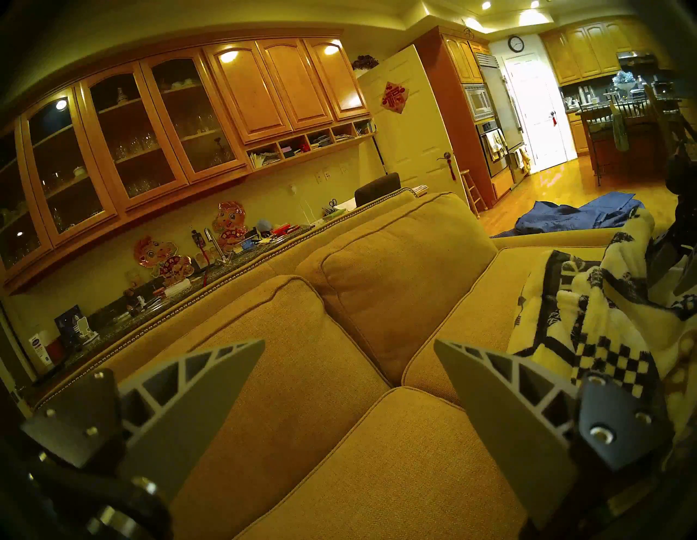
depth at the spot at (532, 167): 418.7 centimeters.
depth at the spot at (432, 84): 305.9 centimeters.
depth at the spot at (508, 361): 8.0 centimeters.
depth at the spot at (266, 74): 180.3 centimeters.
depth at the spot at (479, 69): 321.2 centimeters.
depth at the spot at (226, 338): 43.7 centimeters.
